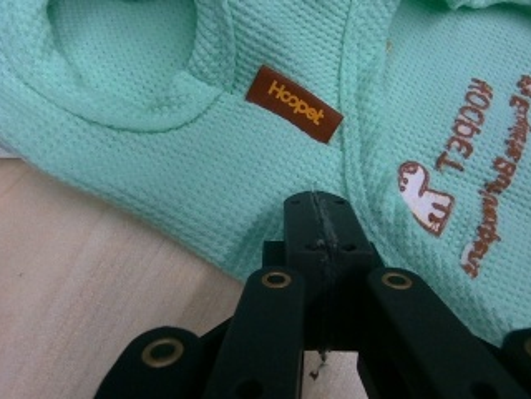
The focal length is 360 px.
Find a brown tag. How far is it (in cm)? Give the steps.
Pixel: (276, 93)
Edge pixels: (254, 81), (335, 128)
Apparent size = sqrt((335 - 254)**2 + (128 - 81)**2) = 94 px
Real size ~ 2.7 cm
Depth = focal length * real size / apparent size = 360 * 2.7 / 94 = 10.3 cm
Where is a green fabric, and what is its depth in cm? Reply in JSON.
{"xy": [105, 83], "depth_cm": 9.8}
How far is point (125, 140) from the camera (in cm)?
9.4
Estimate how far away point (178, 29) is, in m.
0.105
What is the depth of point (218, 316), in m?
0.106
